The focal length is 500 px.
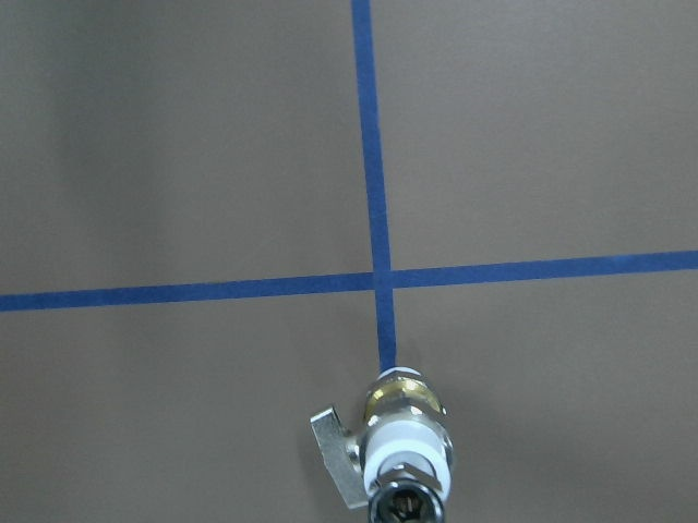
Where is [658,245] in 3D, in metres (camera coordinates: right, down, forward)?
(0.165, -0.007, 0.269)

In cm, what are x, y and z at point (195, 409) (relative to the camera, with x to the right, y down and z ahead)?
(-9.1, 8.9, 29.8)

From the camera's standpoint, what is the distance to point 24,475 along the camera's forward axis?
31.2 cm

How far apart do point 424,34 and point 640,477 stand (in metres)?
0.272

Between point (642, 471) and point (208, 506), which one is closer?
point (642, 471)

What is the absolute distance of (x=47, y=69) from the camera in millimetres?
289

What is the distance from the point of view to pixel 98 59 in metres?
0.286

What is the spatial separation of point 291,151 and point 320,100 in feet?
0.105

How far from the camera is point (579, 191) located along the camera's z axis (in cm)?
27.0

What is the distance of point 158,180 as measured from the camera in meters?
0.289

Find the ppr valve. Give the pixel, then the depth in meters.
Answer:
[404, 435], 0.199 meters

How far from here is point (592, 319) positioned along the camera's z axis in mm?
275

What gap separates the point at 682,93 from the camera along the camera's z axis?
261mm

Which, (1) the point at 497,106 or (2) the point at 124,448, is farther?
(2) the point at 124,448

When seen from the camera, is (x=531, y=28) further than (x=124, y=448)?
No

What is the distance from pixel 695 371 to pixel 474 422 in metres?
0.122

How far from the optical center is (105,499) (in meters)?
0.308

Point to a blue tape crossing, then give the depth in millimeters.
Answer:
[380, 278], 283 millimeters

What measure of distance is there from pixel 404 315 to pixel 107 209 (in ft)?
0.599
